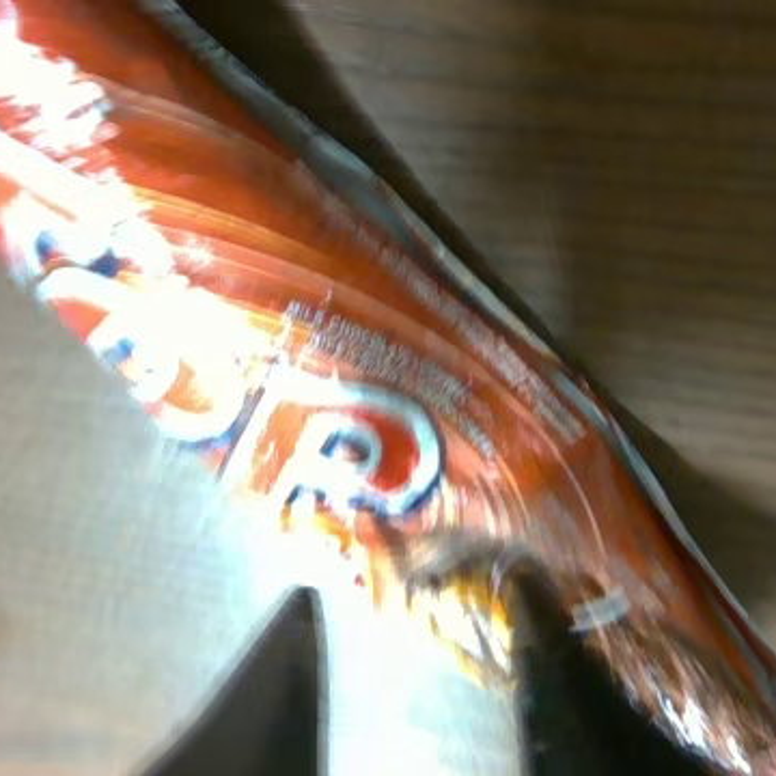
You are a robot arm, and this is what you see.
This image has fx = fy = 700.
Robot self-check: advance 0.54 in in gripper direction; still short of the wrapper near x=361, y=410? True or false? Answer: True
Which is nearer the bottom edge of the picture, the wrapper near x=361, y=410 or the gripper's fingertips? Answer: The gripper's fingertips
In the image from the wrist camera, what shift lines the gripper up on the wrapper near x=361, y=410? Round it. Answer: Left 0 in and up 1 in
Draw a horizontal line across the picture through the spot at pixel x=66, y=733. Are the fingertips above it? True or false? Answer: True
